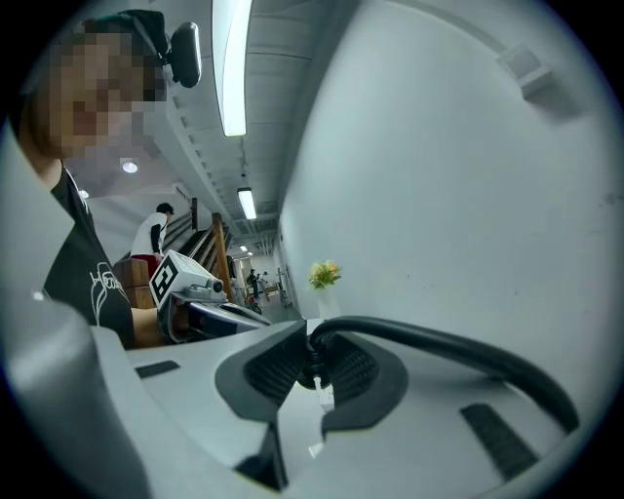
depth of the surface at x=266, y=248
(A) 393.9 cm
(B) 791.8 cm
A
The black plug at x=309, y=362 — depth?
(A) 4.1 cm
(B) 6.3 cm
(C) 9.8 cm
C
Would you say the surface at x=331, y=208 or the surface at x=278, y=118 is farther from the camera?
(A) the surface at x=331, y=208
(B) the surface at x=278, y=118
B
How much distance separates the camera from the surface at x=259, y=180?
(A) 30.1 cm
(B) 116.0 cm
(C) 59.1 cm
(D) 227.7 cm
D
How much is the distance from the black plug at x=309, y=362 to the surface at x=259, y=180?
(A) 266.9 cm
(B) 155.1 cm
A
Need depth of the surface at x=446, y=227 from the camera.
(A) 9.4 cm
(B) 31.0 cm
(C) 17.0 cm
B
